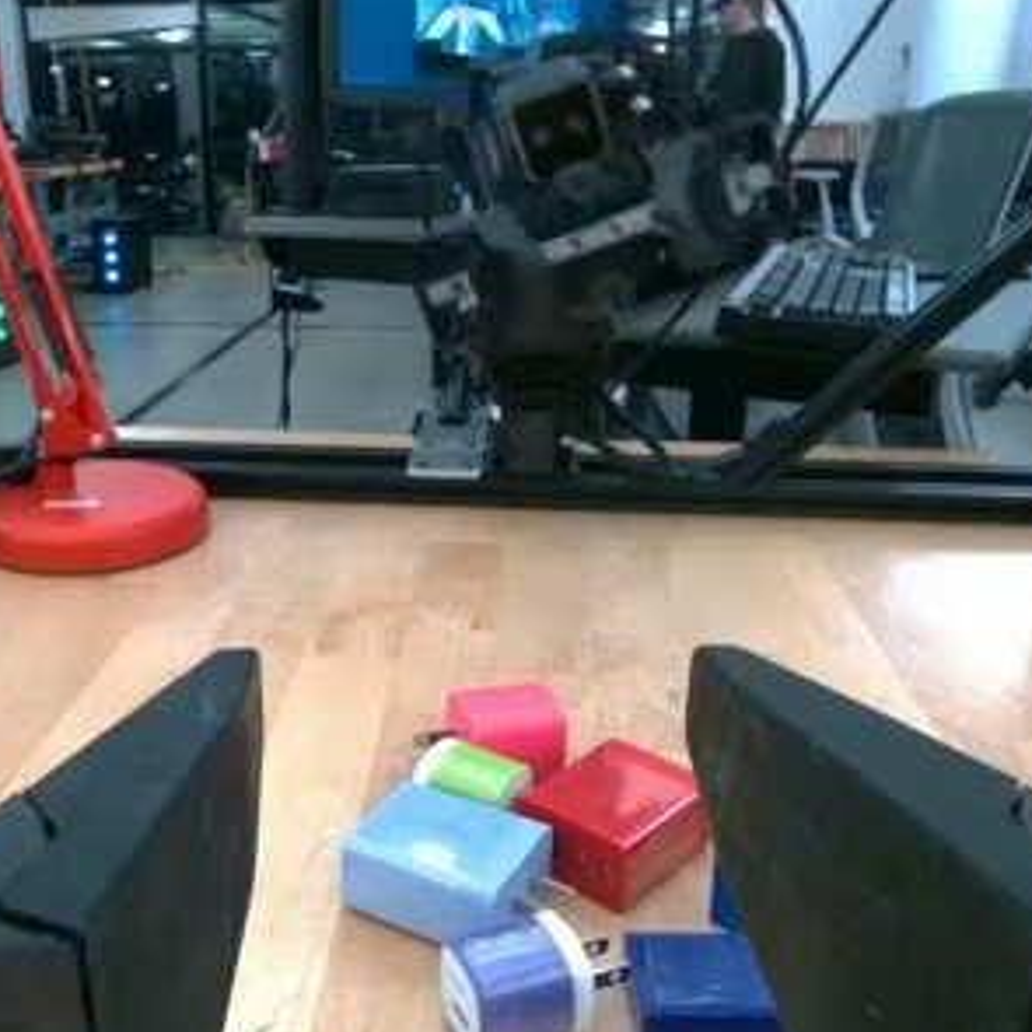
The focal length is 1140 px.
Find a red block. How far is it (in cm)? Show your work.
Pixel: (617, 806)
Endpoints: (581, 761), (659, 882)
Size in the image = sqrt((659 - 581)**2 + (882 - 761)**2) = 144 px
True size ~ 4.7 cm
Distance from the camera = focal length * true size / size in the image = 1140 * 4.7 / 144 = 37.2 cm
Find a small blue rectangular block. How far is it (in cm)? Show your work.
Pixel: (446, 858)
Endpoints: (350, 837), (526, 895)
Size in the image = sqrt((526 - 350)**2 + (895 - 837)**2) = 185 px
True size ~ 5.8 cm
Distance from the camera = focal length * true size / size in the image = 1140 * 5.8 / 185 = 35.7 cm
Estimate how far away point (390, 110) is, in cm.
119.7
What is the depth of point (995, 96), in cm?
174.1
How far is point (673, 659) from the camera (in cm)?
54.5
